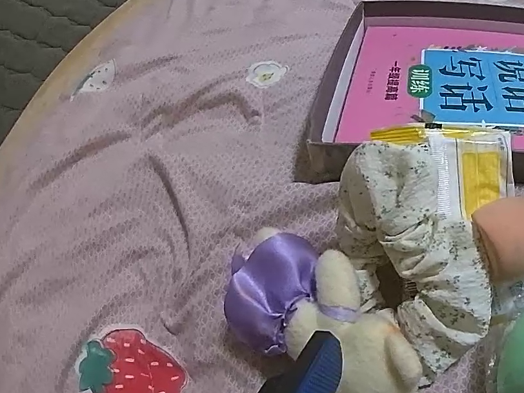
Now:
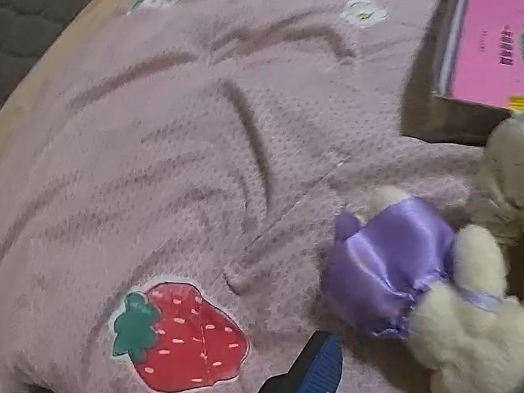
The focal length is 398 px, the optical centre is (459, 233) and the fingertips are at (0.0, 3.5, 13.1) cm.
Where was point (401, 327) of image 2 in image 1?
[280, 342]
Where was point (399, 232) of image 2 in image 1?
[269, 263]
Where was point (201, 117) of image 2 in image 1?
[133, 189]
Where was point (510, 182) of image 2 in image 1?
[357, 209]
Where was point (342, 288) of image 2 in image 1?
[233, 316]
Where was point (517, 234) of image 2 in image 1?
[382, 253]
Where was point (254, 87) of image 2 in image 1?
[172, 158]
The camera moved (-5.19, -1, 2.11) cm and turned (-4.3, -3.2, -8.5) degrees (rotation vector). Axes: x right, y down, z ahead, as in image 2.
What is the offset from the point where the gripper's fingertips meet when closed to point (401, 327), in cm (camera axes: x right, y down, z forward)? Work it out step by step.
Match in image 1: (280, 342)
Lens distortion: too large to triangulate
Depth by eye ≈ 13.8 cm
Right of the camera = (x - centre x) × depth / focal length = (401 - 459) × 13.8 / 398 = -2.0 cm
Down from the camera = (y - centre y) × depth / focal length = (327 - 233) × 13.8 / 398 = 3.3 cm
From the fingertips = (right, down, depth) - fingertips = (-2.0, 3.3, 13.8) - (0.0, 3.5, 13.1) = (-2.0, -0.2, 0.7) cm
Between the fingers? maybe
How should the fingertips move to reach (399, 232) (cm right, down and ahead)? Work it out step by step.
Match in image 1: (269, 263)
Lens distortion: too large to triangulate
Depth by eye ≈ 14.2 cm
Right of the camera = (x - centre x) × depth / focal length = (399 - 459) × 14.2 / 398 = -2.1 cm
Down from the camera = (y - centre y) × depth / focal length = (232 - 233) × 14.2 / 398 = 0.0 cm
From the fingertips = (right, down, depth) - fingertips = (-2.1, 0.0, 14.2) - (0.0, 3.5, 13.1) = (-2.1, -3.5, 1.1) cm
Between the fingers? no
